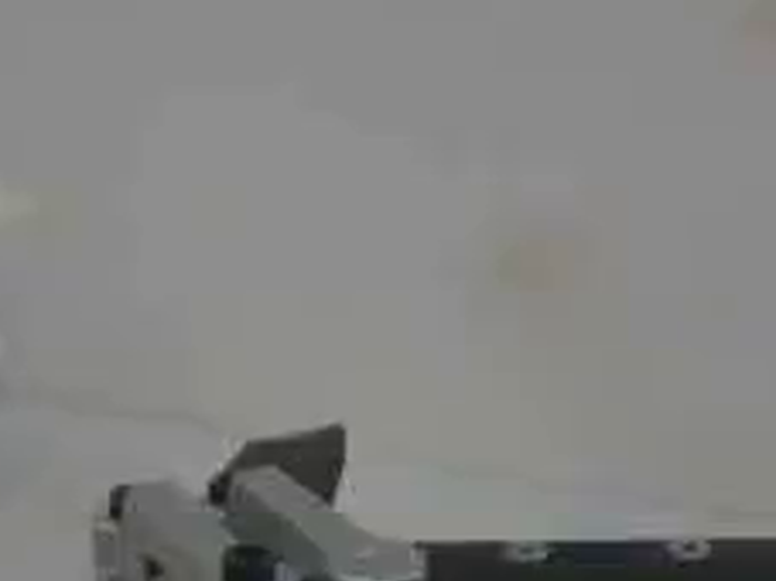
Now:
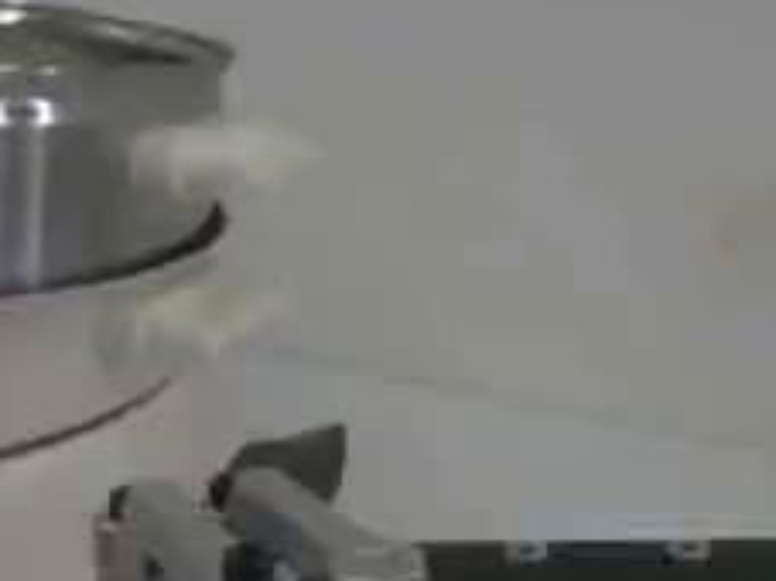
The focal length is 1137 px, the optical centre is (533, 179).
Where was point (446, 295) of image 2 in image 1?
[227, 342]
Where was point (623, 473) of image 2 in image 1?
[397, 517]
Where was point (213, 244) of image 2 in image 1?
out of view
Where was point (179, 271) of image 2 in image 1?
out of view
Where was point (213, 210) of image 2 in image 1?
out of view
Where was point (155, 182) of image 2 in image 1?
out of view
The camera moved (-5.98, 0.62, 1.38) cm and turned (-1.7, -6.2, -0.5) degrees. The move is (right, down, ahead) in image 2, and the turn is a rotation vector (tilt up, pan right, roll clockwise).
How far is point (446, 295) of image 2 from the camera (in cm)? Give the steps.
In image 1: (227, 342)
Lens distortion: small
Without the rotation = (227, 342) rotated by (1.7, 6.2, 0.5) degrees = (355, 302)
Parallax in x = 355 - 446 = -91 px
Pixels from centre = 355 - 533 = -178 px
Depth = (focal length · move right - pixels from centre · move ahead) / parallax = (1137 · (-5.98) - (-178) · 1.38) / (-91) = (-6799.26 - (-245.64)) / (-91) = -6553.62 / (-91) = 72.0 cm
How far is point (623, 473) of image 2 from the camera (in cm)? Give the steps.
In image 1: (397, 517)
Lens distortion: small
Without the rotation = (397, 517) rotated by (1.7, 6.2, 0.5) degrees = (519, 478)
Parallax in x = 519 - 623 = -104 px
Pixels from centre = 519 - 533 = -14 px
Depth = (focal length · move right - pixels from centre · move ahead) / parallax = (1137 · (-5.98) - (-14) · 1.38) / (-104) = (-6799.26 - (-19.32)) / (-104) = -6779.94 / (-104) = 65.2 cm
